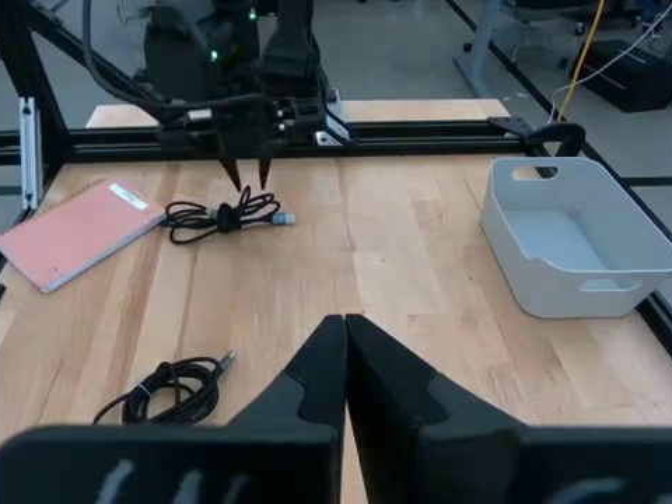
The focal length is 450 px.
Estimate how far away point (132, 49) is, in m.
2.82
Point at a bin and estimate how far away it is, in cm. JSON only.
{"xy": [576, 235], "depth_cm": 55.6}
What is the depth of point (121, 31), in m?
3.02
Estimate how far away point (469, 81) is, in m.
2.65
